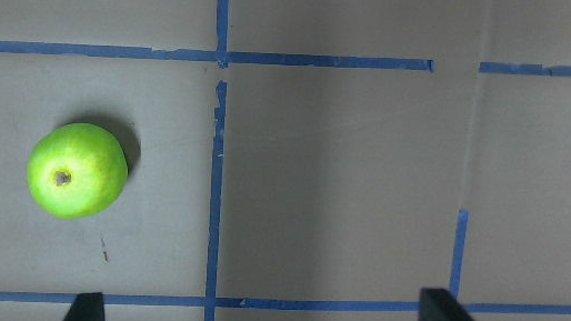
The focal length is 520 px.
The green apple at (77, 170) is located 28.2cm from the end effector's fingertips.
